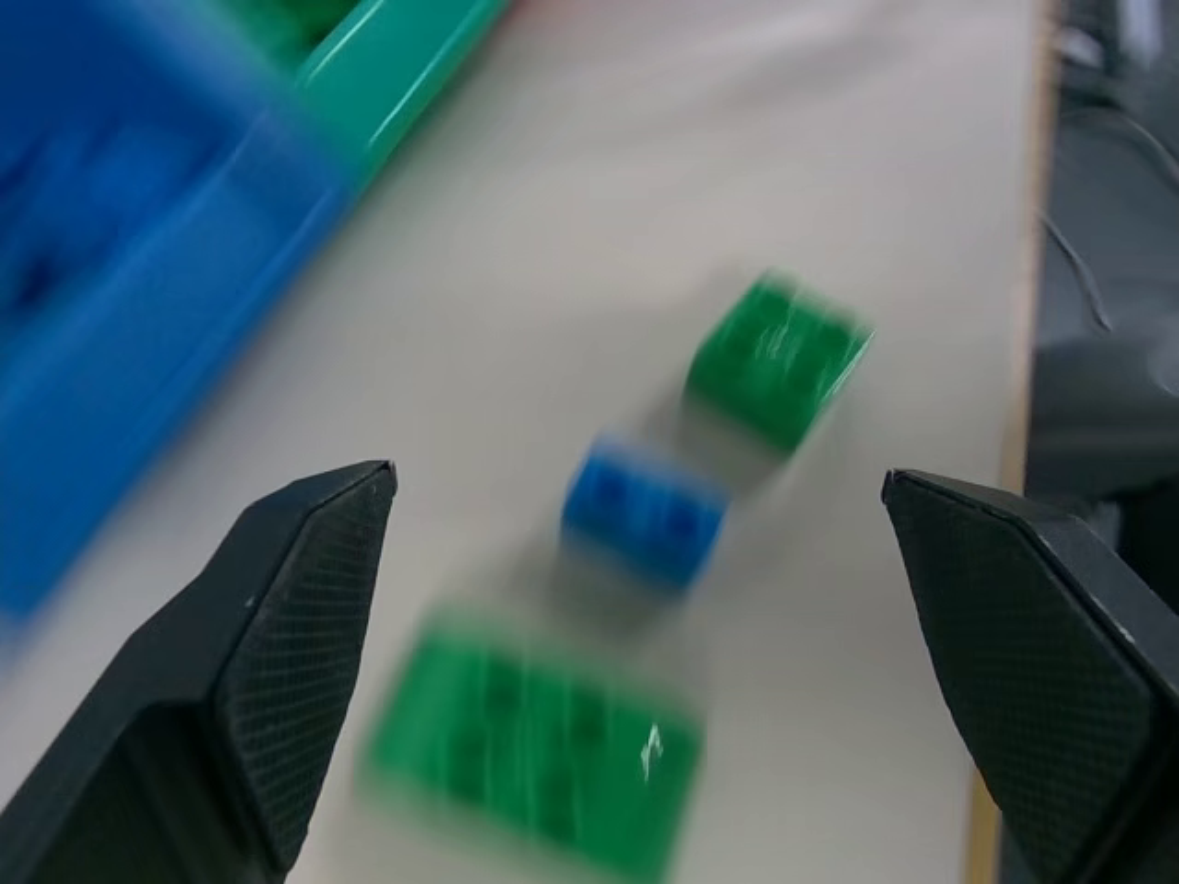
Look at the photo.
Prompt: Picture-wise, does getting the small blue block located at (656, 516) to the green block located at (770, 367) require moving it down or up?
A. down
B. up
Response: B. up

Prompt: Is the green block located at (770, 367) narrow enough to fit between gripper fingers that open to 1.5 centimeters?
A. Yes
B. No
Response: B. No

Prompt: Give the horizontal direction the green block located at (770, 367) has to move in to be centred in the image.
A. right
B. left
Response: B. left

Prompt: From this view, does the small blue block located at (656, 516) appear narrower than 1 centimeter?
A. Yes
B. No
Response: B. No

